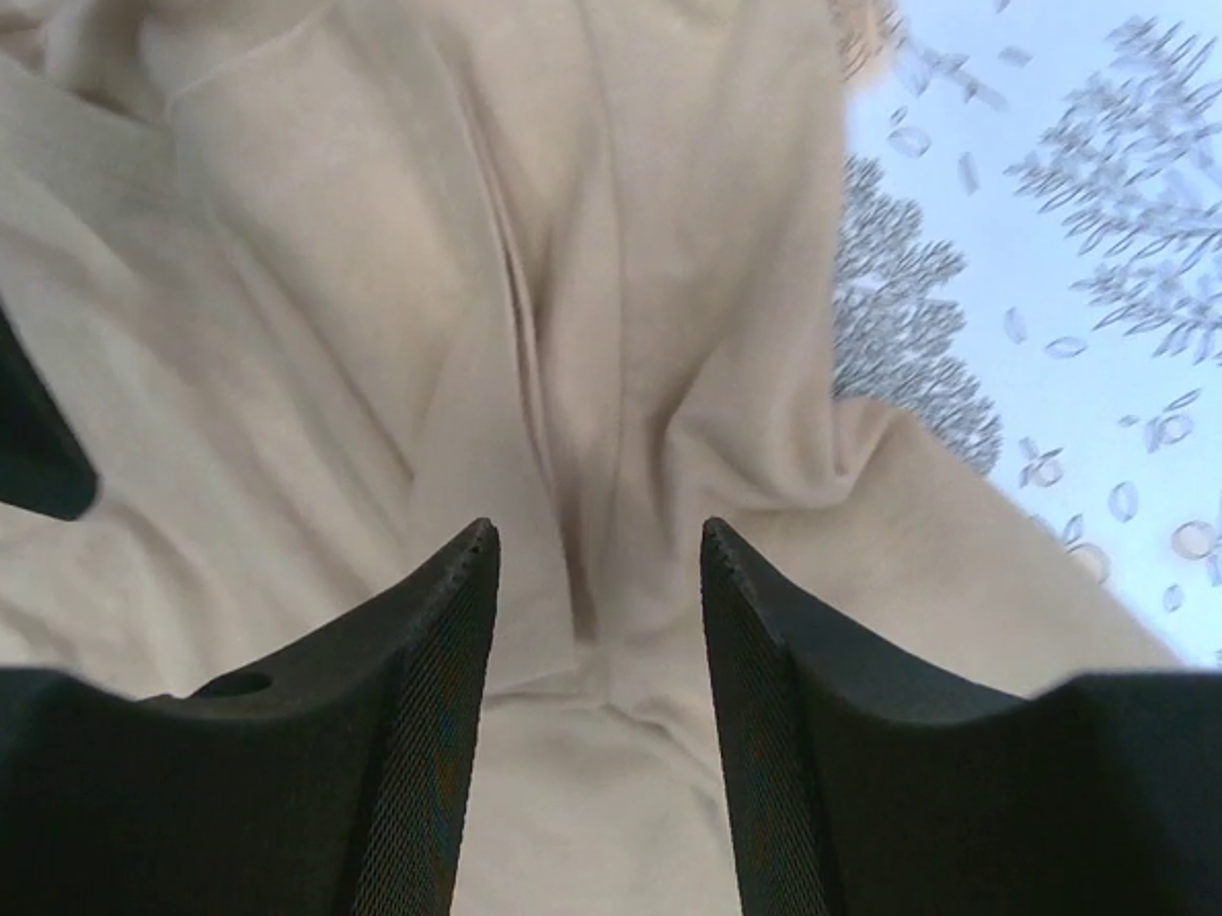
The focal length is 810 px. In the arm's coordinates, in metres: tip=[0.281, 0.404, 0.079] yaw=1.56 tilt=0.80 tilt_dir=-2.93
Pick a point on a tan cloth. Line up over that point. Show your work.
Tan cloth: at (432, 229)
Spot straight below the gripper: (649, 485)
Error right in the picture ≈ -0.056 m
Error up in the picture ≈ 0.065 m
Picture right, in the arm's axes = (cos(yaw), sin(yaw)) = (cos(1.56), sin(1.56)) = (0.011, 1.000)
Picture up, in the arm's axes = (-sin(yaw), cos(yaw)) = (-1.000, 0.011)
Move = error right * picture right + error up * picture up = -0.056 * (0.011, 1.000) + 0.065 * (-1.000, 0.011) = (-0.066, -0.055) m
New position = tip + move = (0.281, 0.404) + (-0.066, -0.055) = (0.215, 0.349) m
Length of the move = sqrt((-0.066)^2 + (-0.055)^2) = 0.086 m
Lined up already (within 0.02 m)? 0.086 >= 0.02, so no
